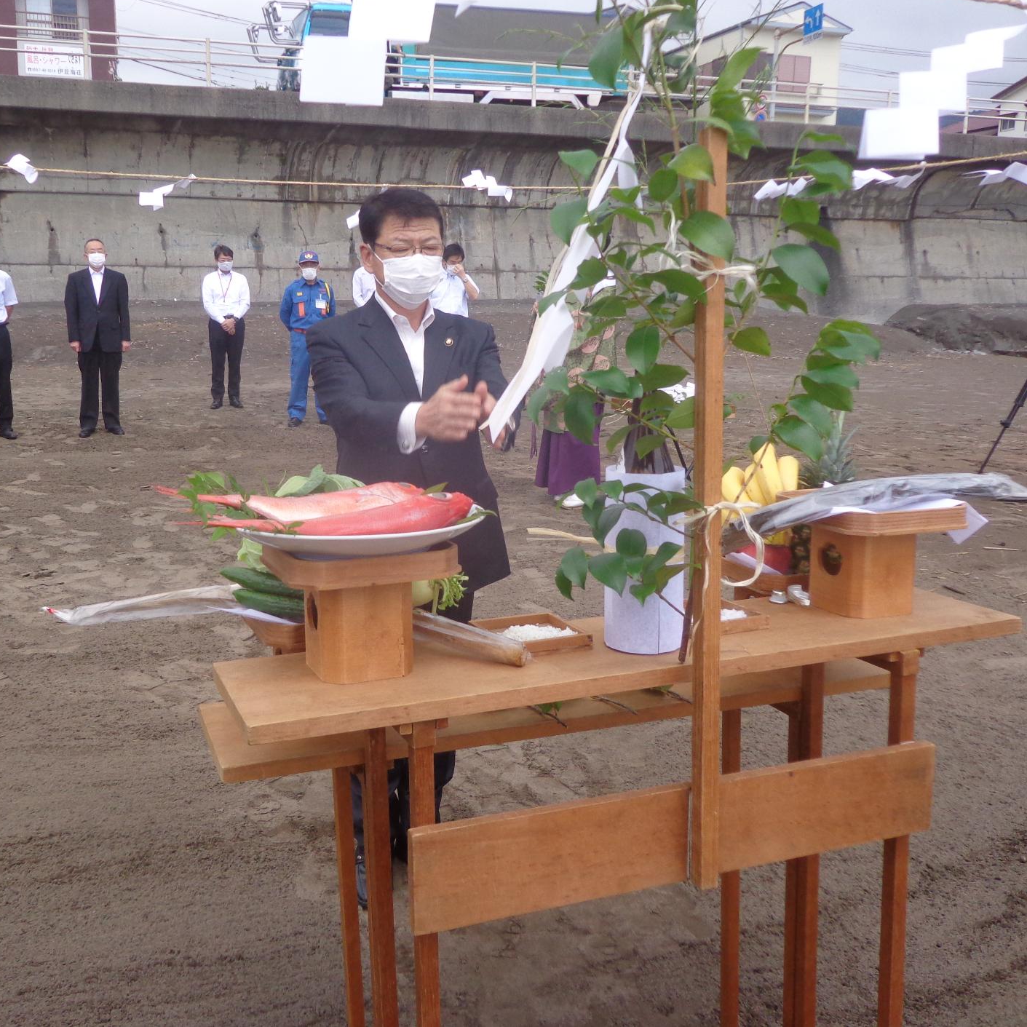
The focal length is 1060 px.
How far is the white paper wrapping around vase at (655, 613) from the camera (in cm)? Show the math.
Edges: (645, 473), (643, 654)
Actual size ≈ 32.4 cm
Size in the image = √((645 - 643)² + (654 - 473)²) = 181 px
Distance = focal length · actual size / size in the image = 1060 · 32.4 / 181 = 189.7 cm
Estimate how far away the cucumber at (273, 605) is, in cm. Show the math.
Edges: (235, 599), (304, 611)
Actual size ≈ 12.9 cm
Size in the image = √((304 - 235)² + (611 - 599)²) = 70 px
Distance = focal length · actual size / size in the image = 1060 · 12.9 / 70 = 195.3 cm
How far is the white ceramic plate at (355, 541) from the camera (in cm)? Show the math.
Edges: (246, 540), (490, 513)
Actual size ≈ 39.9 cm
Size in the image = √((490 - 246)² + (540 - 513)²) = 245 px
Distance = focal length · actual size / size in the image = 1060 · 39.9 / 245 = 172.6 cm
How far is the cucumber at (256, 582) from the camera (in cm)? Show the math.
Edges: (220, 573), (300, 590)
Actual size ≈ 15.1 cm
Size in the image = √((300 - 220)² + (590 - 573)²) = 82 px
Distance = focal length · actual size / size in the image = 1060 · 15.1 / 82 = 195.2 cm
